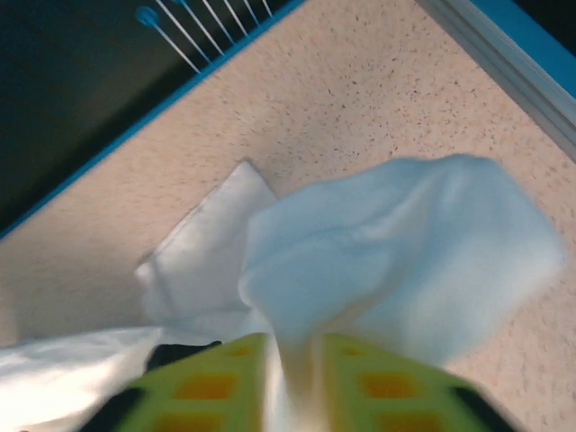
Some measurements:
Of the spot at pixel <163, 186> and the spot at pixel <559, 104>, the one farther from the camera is the spot at pixel <163, 186>.
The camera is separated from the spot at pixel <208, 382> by 0.07 meters.
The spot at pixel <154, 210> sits 0.40 meters from the camera.
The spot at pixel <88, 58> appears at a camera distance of 0.35 meters.
